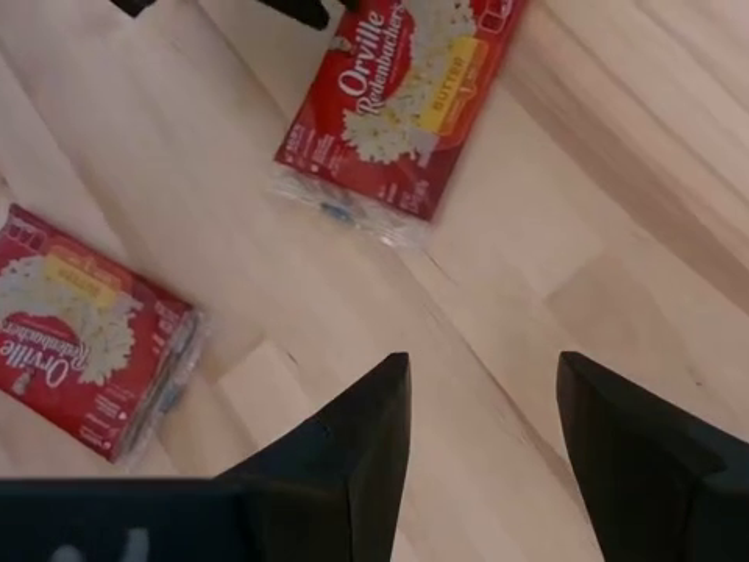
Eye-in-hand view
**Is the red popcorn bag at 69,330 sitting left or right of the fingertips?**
That's left.

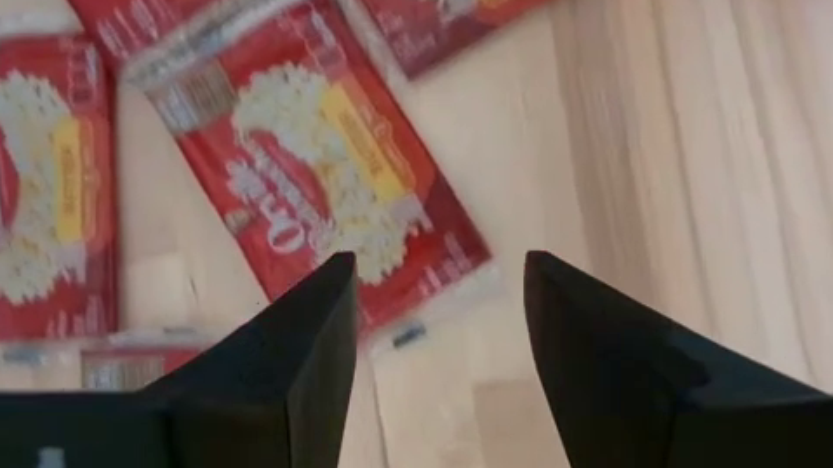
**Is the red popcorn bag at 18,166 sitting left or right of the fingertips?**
That's left.

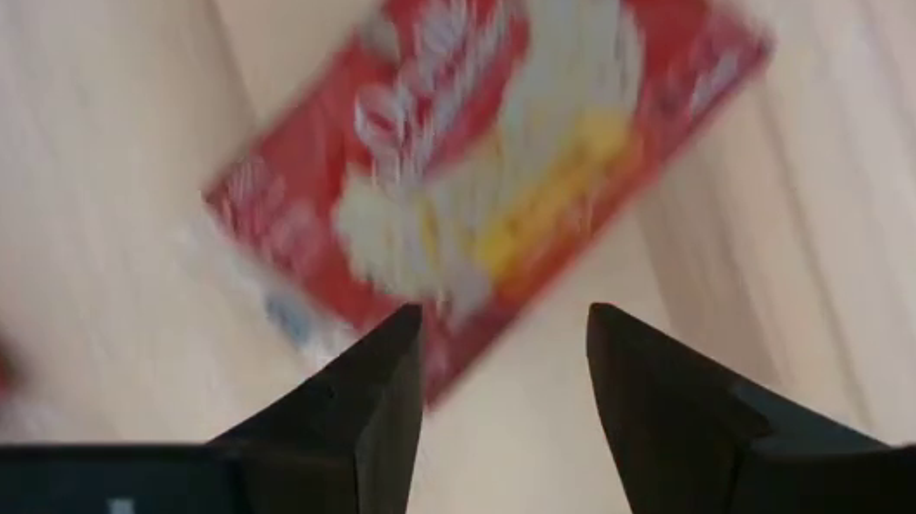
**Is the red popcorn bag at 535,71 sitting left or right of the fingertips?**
That's right.

